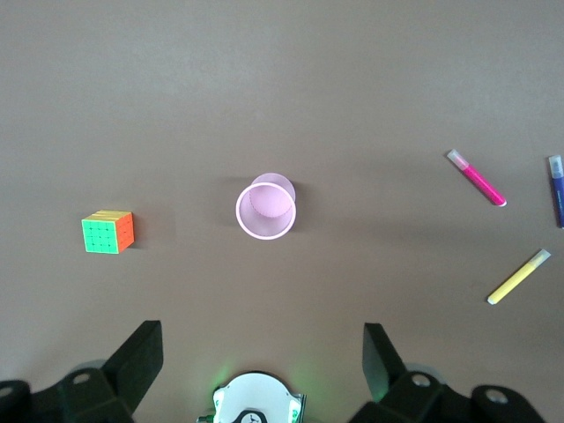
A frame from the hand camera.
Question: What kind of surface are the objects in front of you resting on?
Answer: They are resting on a plain, smooth greyish-brown surface.

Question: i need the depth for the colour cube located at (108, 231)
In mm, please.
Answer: 579

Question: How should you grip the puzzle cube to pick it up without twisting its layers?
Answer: Squeeze two opposite faces evenly

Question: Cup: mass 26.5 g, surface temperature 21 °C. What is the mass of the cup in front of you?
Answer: 26.5 g

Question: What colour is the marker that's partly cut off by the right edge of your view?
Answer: Dark blue

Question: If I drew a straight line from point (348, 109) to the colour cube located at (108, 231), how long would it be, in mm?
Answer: 450

